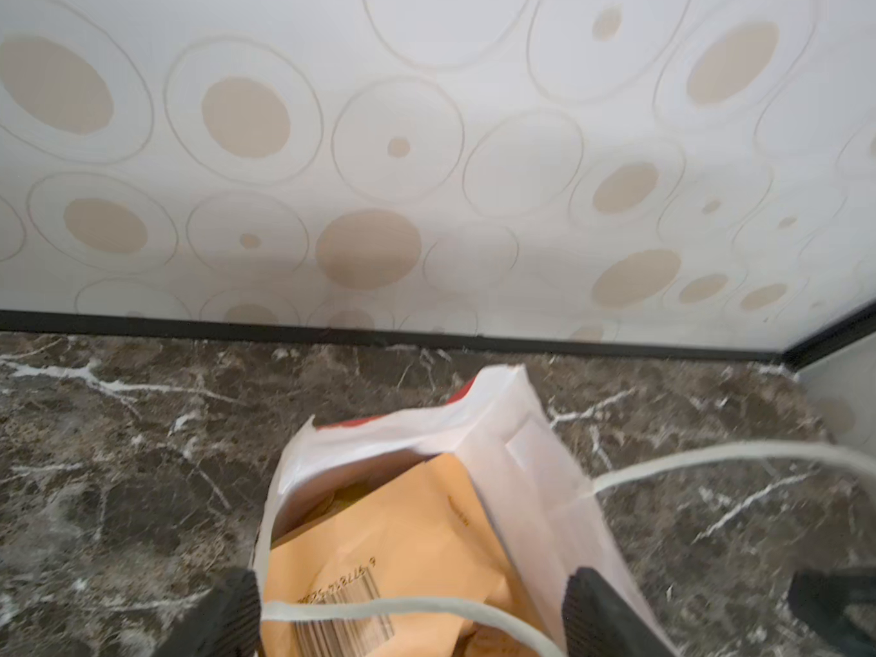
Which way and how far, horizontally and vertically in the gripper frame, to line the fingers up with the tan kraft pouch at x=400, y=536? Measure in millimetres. Left: 3mm, down: 88mm.
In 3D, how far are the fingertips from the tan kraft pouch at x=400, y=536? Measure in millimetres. 127mm.
